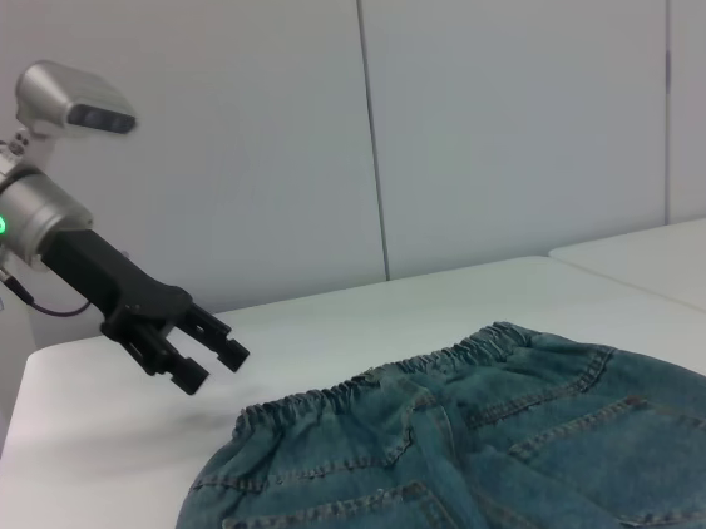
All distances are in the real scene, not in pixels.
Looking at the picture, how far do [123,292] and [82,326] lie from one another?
1.118 feet

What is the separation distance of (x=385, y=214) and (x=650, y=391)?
1.449ft

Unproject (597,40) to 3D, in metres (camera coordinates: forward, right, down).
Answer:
(0.890, 0.286, -0.262)

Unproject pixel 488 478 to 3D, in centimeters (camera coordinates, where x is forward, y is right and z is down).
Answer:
(43.0, 7.7, 12.2)

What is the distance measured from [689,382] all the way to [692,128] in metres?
0.58

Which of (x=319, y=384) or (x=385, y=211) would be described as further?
(x=385, y=211)

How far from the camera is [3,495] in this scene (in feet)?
1.63

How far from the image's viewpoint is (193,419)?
579 millimetres

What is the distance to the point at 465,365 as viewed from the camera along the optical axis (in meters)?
0.58

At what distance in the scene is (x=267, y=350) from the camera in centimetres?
71.0

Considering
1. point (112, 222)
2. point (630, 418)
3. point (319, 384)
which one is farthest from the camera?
point (112, 222)

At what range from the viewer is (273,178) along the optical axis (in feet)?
2.74

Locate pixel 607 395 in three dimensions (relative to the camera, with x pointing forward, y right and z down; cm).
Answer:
(51.0, 17.2, 8.9)

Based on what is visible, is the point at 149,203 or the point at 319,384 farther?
the point at 149,203

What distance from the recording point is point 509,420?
496mm

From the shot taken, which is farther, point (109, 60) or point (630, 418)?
point (109, 60)

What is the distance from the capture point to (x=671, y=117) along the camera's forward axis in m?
0.95

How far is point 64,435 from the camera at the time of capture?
1.896 ft

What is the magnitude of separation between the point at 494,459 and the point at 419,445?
0.04m

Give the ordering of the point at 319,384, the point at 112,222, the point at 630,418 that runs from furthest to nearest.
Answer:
1. the point at 112,222
2. the point at 319,384
3. the point at 630,418

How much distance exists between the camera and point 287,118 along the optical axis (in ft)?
2.69

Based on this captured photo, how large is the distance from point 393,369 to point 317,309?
0.26m
